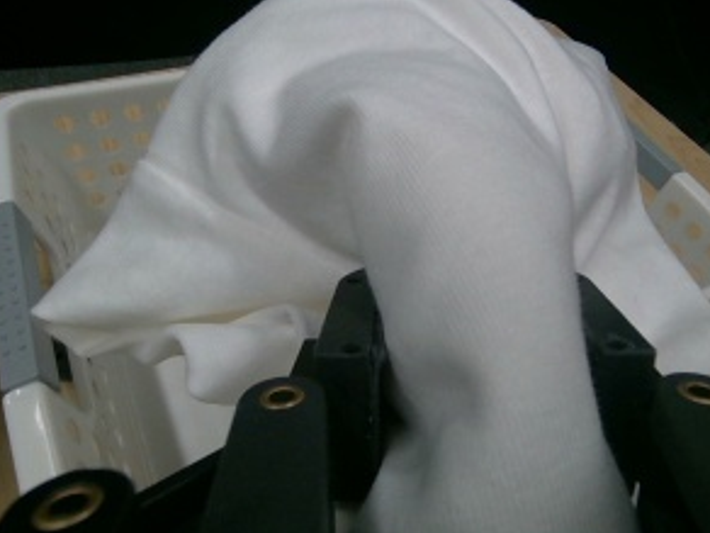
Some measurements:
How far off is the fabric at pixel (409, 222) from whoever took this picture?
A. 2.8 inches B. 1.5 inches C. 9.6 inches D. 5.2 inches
A.
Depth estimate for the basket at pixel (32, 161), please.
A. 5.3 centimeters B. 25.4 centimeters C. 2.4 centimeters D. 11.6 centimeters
B.
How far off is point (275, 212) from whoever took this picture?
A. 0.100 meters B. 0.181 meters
A.
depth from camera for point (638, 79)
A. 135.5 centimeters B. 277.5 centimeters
A.
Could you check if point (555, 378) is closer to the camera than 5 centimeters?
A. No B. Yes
A.
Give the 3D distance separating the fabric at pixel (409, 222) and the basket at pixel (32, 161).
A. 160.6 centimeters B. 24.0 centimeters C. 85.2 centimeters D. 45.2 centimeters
B.
